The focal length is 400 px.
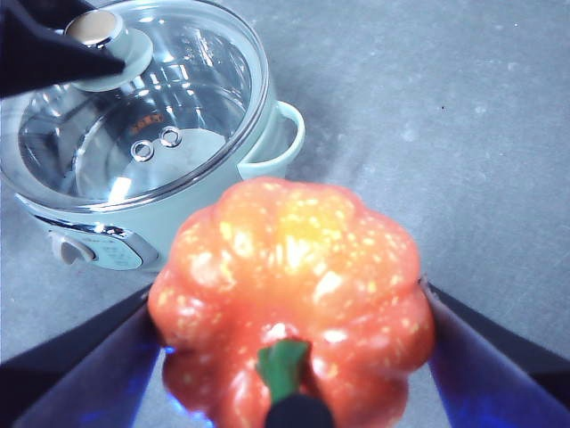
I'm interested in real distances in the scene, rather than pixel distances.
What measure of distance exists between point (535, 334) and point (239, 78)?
35.6 cm

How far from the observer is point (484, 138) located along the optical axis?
0.446 meters

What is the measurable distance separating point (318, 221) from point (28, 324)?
41.3cm

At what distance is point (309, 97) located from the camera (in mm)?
504

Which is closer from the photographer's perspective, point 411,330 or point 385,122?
point 411,330

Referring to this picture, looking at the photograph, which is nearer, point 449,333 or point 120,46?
point 449,333

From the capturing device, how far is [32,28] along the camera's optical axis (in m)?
0.256

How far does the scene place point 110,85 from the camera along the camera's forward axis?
1.004ft

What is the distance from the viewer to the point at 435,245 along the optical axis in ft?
1.284

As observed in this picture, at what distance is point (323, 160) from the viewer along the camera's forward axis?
0.454 metres

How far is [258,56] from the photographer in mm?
356

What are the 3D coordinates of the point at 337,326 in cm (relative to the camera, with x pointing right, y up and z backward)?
(1.0, -2.5, -8.7)

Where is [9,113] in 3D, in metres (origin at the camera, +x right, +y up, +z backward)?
(-0.253, 0.089, -0.359)

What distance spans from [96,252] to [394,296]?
304mm

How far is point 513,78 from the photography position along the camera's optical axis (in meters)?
0.485

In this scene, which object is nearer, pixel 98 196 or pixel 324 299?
pixel 324 299

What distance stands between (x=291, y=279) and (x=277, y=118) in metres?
0.270
